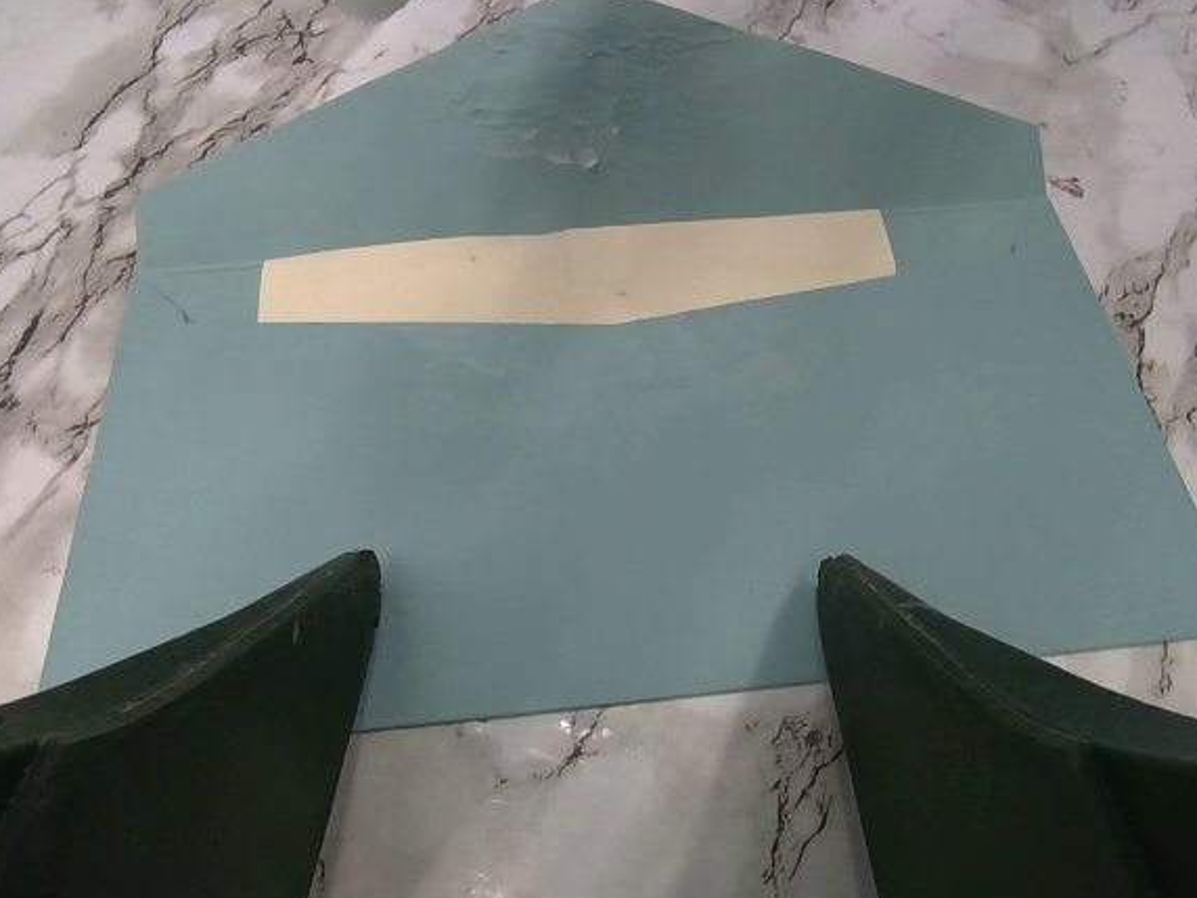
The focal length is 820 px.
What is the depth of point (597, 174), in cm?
19.9
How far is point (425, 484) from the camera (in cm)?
16.4
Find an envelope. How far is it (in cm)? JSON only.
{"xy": [599, 490], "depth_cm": 16.3}
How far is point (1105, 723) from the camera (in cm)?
7.3
